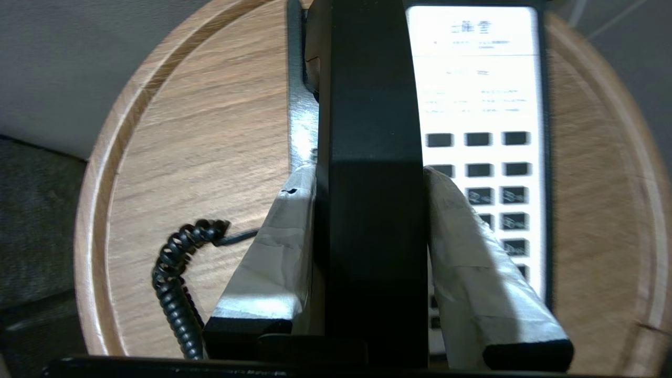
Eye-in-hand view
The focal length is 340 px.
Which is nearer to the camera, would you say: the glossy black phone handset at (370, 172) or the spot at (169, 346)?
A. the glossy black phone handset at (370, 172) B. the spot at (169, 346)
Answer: A.
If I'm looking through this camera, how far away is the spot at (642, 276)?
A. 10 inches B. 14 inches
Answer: A.
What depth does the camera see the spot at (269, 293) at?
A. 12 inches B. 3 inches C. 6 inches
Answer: B.
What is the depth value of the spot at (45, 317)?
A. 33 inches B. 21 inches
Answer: B.
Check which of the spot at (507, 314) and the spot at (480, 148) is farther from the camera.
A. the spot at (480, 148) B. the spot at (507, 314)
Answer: A.
